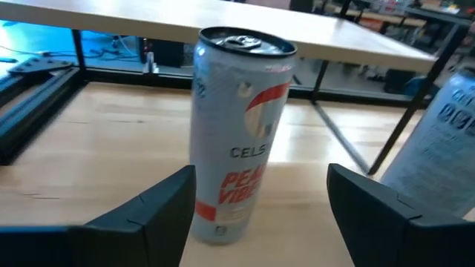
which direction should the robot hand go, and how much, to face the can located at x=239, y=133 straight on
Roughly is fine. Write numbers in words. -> left: one centimetre; up: one centimetre
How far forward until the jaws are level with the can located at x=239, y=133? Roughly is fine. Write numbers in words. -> three centimetres
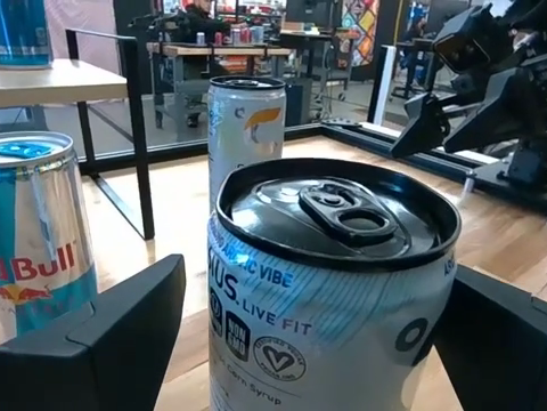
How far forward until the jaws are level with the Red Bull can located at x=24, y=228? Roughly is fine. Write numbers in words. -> six centimetres
